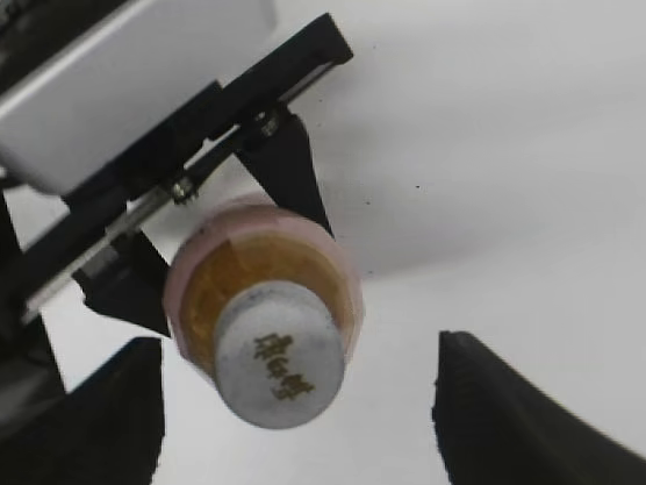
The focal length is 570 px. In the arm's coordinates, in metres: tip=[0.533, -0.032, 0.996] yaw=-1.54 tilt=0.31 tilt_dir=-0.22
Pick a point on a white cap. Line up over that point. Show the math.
White cap: pixel (279, 363)
Where the gripper would land: (304, 377)
Offset right in the image: about -0.006 m
Offset up in the image: about 0.006 m
Image right, in the arm's axes = (cos(yaw), sin(yaw)) = (cos(-1.54), sin(-1.54)) = (0.031, -1.000)
Image up, in the arm's axes = (-sin(yaw), cos(yaw)) = (1.000, 0.031)
Move = offset right * image right + offset up * image up = -0.006 * (0.031, -1.000) + 0.006 * (1.000, 0.031) = (0.006, 0.006) m
New position = tip + move = (0.533, -0.032) + (0.006, 0.006) = (0.539, -0.026) m
Distance to move = sqrt(0.006^2 + 0.006^2) = 0.008 m
Lined up before the move (within 0.02 m)? 0.008 < 0.02, so yes
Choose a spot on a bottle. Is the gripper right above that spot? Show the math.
Bottle: pixel (264, 302)
Where the gripper would land: (304, 377)
Offset right in the image: about -0.008 m
Offset up in the image: about 0.017 m
Image right, in the arm's axes = (cos(yaw), sin(yaw)) = (cos(-1.54), sin(-1.54)) = (0.031, -1.000)
Image up, in the arm's axes = (-sin(yaw), cos(yaw)) = (1.000, 0.031)
Move = offset right * image right + offset up * image up = -0.008 * (0.031, -1.000) + 0.017 * (1.000, 0.031) = (0.017, 0.009) m
New position = tip + move = (0.533, -0.032) + (0.017, 0.009) = (0.550, -0.023) m
Distance to move = sqrt(0.017^2 + 0.009^2) = 0.019 m
Lined up (within 0.02 m)? 0.019 < 0.02, so yes
